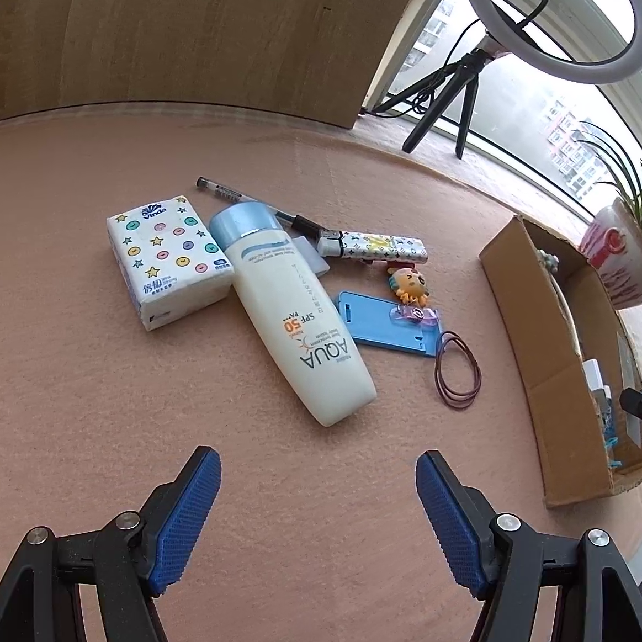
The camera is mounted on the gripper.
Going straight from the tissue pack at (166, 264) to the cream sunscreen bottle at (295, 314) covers 7 centimeters.
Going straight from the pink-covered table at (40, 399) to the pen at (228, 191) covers 19 centimeters.
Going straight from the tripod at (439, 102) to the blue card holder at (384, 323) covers 35 centimeters.
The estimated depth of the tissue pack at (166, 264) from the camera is 16 centimeters.
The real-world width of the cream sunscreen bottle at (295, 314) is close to 4 centimeters.
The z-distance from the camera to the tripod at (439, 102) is 33 centimeters.
